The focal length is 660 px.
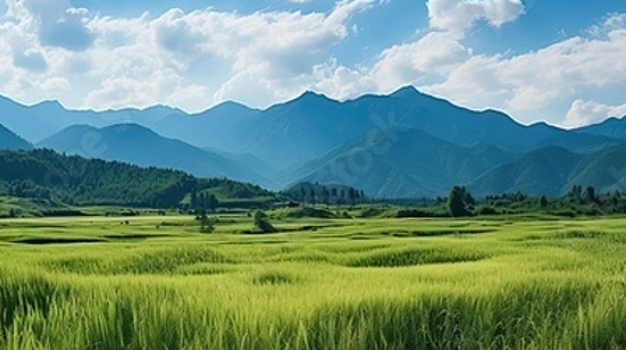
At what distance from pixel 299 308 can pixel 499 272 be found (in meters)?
5.72

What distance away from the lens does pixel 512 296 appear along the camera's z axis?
23.4ft

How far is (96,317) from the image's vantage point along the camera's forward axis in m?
5.47

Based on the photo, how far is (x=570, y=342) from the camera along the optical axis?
204 inches

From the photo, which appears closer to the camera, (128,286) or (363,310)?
(363,310)

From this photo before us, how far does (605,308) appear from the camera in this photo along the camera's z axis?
240 inches

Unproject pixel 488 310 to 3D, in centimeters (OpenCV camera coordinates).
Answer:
(169, 130, 631)

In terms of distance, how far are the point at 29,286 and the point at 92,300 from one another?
5.45 ft

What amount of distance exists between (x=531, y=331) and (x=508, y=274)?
4.22 m

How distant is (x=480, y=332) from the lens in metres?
5.88

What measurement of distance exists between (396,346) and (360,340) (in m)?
0.58

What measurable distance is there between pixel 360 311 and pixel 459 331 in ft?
3.08

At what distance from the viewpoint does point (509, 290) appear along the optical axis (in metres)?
7.27

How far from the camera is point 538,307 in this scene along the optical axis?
6.86m

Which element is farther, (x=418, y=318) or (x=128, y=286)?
(x=128, y=286)

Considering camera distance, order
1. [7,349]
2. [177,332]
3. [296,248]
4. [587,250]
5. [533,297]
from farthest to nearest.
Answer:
[296,248]
[587,250]
[533,297]
[177,332]
[7,349]

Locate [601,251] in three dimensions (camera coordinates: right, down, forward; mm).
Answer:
(8992, 2392, 20261)

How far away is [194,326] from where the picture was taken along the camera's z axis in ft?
17.6

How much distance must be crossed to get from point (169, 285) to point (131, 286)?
439 millimetres

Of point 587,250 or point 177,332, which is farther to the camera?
point 587,250

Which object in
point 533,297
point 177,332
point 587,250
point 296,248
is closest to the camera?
point 177,332

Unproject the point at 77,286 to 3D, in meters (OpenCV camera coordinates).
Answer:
(-2.80, 1.33, 7.95)

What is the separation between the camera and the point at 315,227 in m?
79.8
